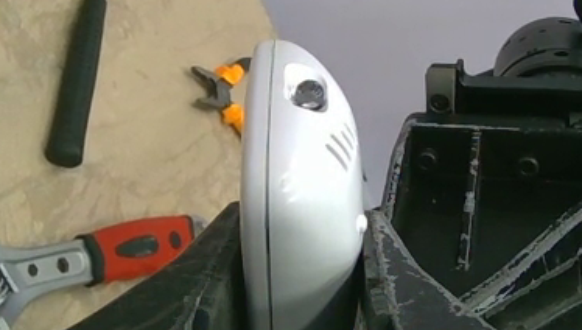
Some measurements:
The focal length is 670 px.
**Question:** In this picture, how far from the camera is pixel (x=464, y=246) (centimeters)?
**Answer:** 17.3 centimeters

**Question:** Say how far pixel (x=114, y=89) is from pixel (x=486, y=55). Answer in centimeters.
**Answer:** 46.2 centimeters

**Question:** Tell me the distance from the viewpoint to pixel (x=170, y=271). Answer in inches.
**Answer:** 4.2 inches

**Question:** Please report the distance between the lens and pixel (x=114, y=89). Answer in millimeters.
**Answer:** 467 millimeters

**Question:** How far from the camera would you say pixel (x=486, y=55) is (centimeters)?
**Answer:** 75.9 centimeters

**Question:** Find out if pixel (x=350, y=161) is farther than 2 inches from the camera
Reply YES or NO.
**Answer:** YES

